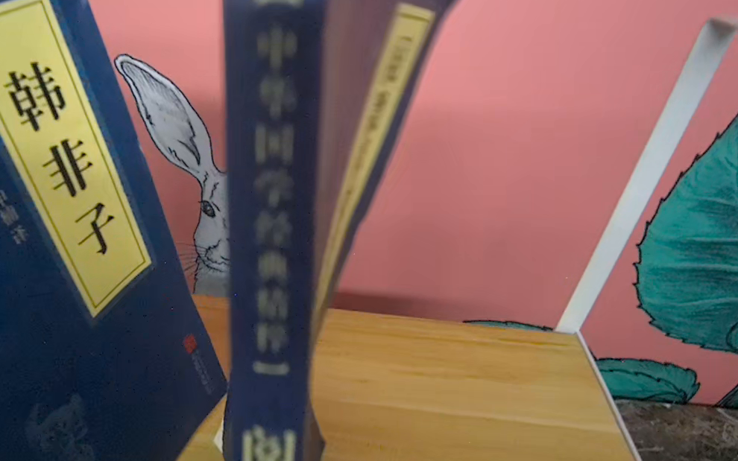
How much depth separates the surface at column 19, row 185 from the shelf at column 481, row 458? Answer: 0.106 m
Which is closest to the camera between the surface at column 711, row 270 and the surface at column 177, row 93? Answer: The surface at column 177, row 93
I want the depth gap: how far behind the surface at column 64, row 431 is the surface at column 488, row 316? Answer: 0.372 m
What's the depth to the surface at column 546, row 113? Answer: 0.411 m
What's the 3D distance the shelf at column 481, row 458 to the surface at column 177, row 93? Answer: 0.308 m
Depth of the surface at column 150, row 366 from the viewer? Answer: 0.173 m
